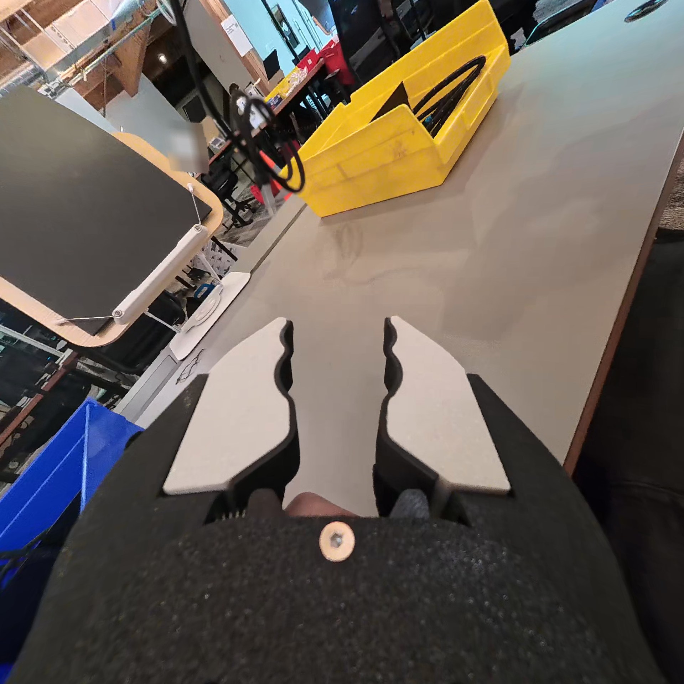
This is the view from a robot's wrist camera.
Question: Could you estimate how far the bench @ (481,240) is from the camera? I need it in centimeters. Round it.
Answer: 26 cm

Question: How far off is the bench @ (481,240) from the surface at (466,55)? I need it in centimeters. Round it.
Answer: 32 cm

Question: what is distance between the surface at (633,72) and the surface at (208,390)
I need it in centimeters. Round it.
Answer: 45 cm

